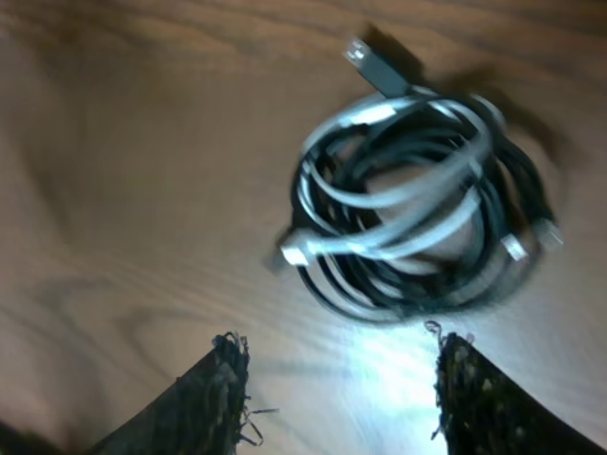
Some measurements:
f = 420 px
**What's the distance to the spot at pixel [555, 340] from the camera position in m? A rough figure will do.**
0.21 m

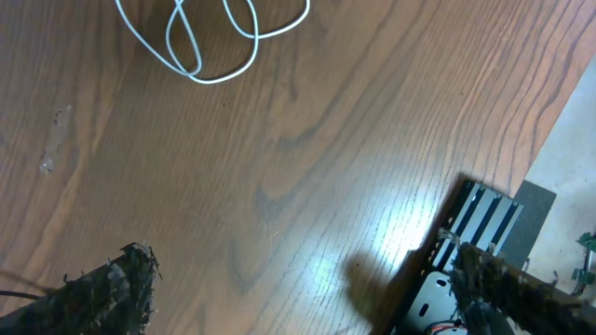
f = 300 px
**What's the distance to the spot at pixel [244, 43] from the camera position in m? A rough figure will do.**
0.32 m

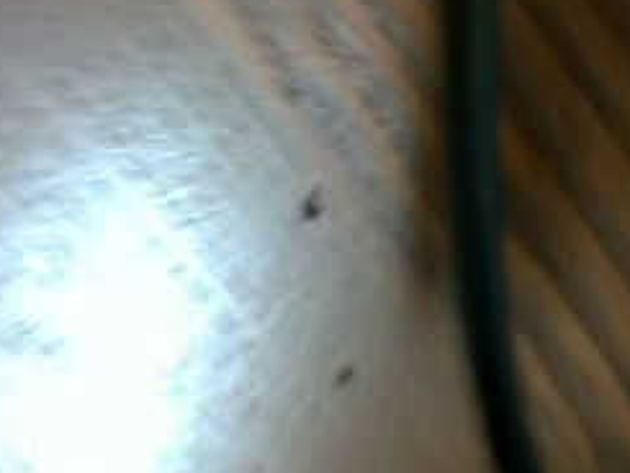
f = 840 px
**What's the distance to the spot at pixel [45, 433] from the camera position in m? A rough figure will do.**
0.15 m

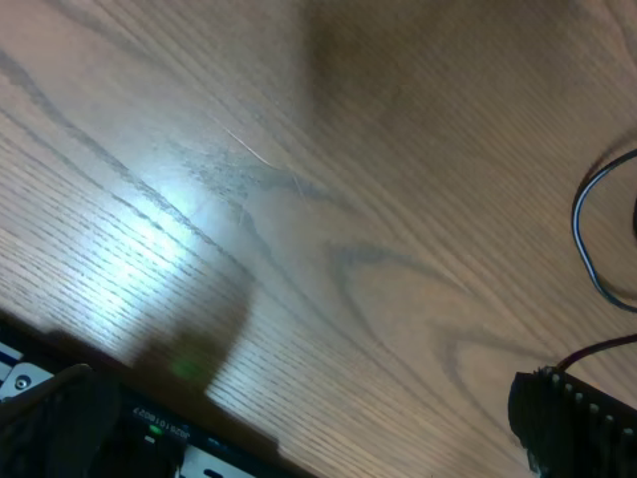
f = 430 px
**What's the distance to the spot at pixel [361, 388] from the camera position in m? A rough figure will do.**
0.34 m

